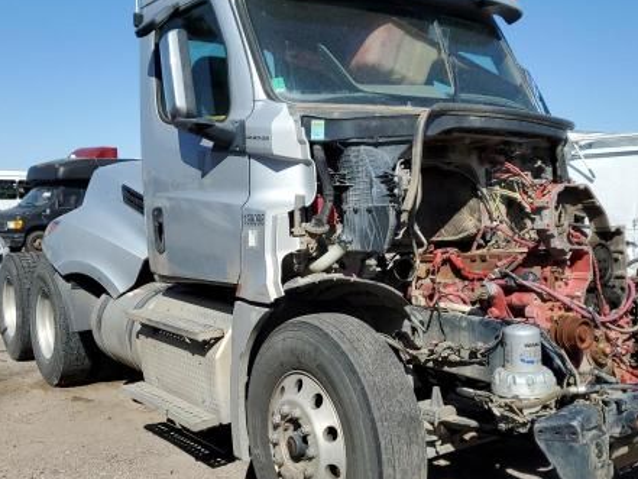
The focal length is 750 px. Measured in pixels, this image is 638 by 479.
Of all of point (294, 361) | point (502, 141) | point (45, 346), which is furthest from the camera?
point (45, 346)

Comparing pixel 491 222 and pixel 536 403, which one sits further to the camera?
pixel 491 222

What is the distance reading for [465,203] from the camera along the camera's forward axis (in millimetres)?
4445

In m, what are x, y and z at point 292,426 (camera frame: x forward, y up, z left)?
(3.57, -0.89, 0.12)

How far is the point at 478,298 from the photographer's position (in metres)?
3.64

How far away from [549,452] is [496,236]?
5.50 feet

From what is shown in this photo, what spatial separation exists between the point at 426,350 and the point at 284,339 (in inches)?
27.0

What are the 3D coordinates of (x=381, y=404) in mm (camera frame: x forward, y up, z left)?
(3142, -696, -263)

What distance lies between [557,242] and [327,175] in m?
1.22

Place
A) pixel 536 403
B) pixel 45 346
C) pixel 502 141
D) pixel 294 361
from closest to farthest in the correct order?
pixel 536 403 < pixel 294 361 < pixel 502 141 < pixel 45 346

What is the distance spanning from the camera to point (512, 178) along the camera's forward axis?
14.5 feet

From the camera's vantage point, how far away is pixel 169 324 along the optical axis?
455 cm

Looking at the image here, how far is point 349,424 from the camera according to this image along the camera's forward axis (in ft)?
10.6

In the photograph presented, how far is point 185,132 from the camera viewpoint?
4593 millimetres

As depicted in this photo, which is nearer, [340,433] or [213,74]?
[340,433]

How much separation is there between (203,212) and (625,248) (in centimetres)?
255

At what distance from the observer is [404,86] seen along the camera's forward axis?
4.34 metres

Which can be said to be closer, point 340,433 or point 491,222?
point 340,433

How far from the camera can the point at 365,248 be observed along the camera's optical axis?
3.64 meters

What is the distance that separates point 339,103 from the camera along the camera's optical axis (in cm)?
401

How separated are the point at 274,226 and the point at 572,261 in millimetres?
1679

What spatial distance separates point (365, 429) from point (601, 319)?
1388 mm

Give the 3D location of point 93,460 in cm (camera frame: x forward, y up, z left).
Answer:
(492, -143, 145)
